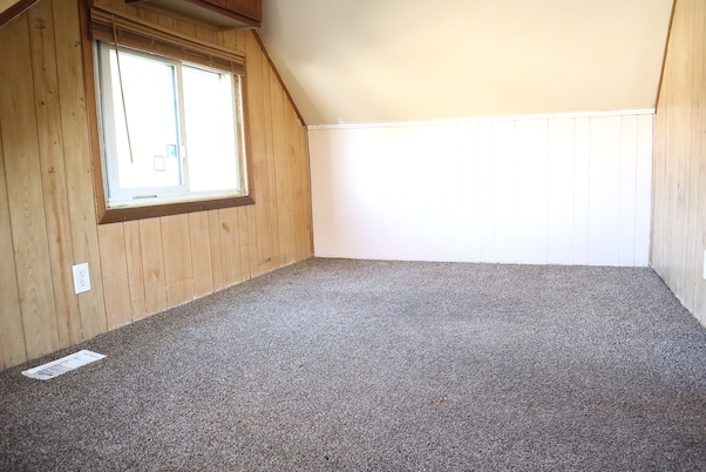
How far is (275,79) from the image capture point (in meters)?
3.92

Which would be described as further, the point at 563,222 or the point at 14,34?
the point at 563,222

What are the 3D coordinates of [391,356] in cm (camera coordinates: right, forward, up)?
(15, 210, -48)

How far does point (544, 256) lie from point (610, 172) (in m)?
0.76

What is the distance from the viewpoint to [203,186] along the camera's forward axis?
3.34 meters

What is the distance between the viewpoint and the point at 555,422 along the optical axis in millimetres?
1519

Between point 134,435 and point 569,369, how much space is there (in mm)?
1483

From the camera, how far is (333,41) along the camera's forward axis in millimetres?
3544

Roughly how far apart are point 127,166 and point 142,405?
1.44 m

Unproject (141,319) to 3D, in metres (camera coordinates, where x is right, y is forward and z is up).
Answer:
(-1.10, 2.73, -0.44)

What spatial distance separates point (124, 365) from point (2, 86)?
3.94 feet

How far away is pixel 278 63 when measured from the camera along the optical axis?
12.6ft

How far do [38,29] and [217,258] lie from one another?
1.58 meters

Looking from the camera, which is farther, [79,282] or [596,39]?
[596,39]

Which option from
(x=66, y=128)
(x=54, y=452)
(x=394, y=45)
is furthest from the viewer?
(x=394, y=45)

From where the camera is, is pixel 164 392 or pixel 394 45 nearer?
pixel 164 392

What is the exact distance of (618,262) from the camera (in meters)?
3.75

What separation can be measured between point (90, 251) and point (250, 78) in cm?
173

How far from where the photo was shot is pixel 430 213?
4161 mm

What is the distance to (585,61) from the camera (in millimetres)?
3313

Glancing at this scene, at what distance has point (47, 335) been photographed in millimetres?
2262

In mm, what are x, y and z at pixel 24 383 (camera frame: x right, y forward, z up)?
(-1217, 1949, -544)

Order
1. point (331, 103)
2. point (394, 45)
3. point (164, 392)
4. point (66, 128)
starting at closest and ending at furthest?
point (164, 392) < point (66, 128) < point (394, 45) < point (331, 103)
